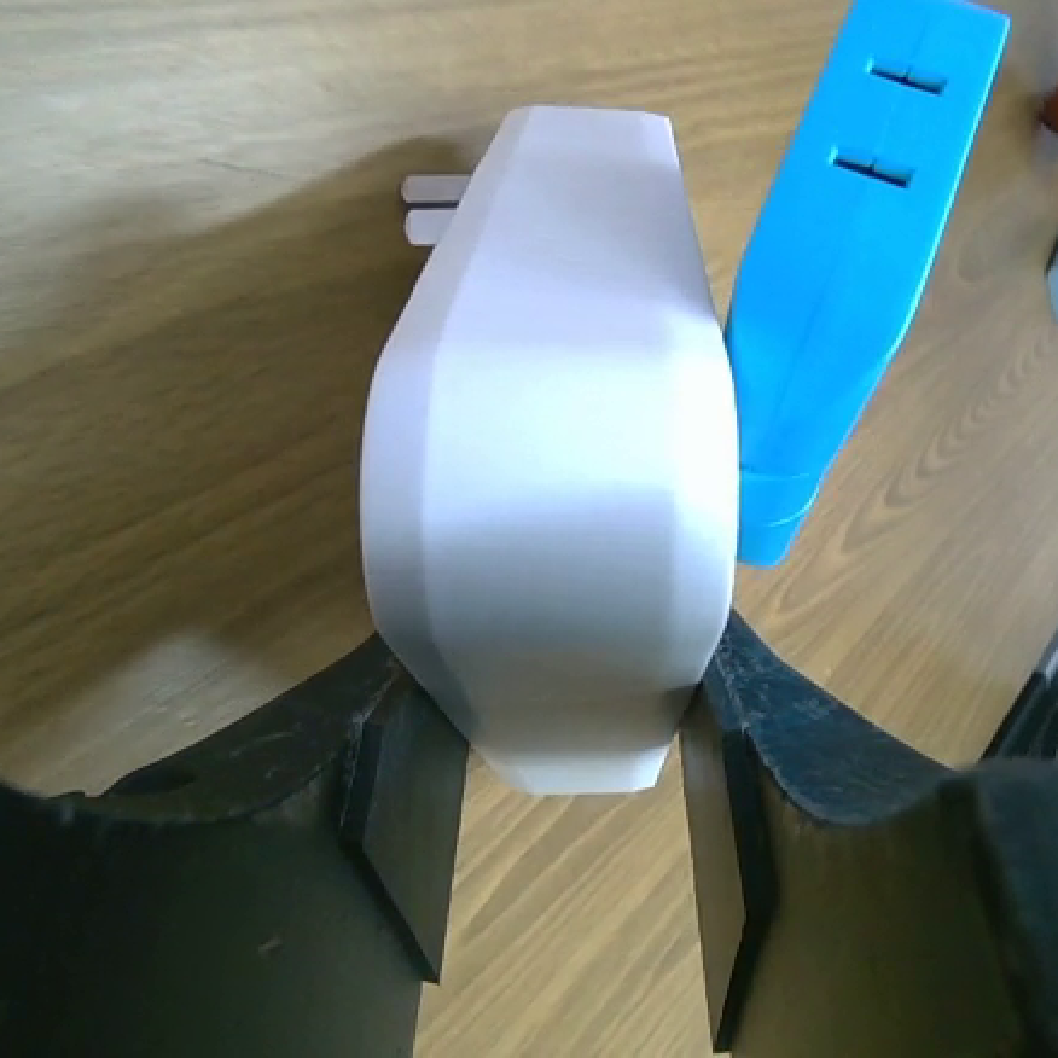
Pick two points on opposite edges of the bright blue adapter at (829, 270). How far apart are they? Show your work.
Physical size ≈ 1.6 cm
Opposite edges: (750, 239), (916, 305)
Size in pixels = √((916 − 750)² + (305 − 239)²) = 179 px
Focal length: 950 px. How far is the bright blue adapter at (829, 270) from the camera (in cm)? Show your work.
Depth = focal length × physical size ÷ size in pixels = 950 × 1.6 ÷ 179 = 8.5 cm
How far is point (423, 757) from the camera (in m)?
0.104
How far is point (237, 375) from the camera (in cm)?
15.8
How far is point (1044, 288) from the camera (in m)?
0.483
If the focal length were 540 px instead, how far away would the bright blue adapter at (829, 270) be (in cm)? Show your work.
Depth = focal length × physical size ÷ size in pixels = 540 × 1.6 ÷ 179 = 4.8 cm
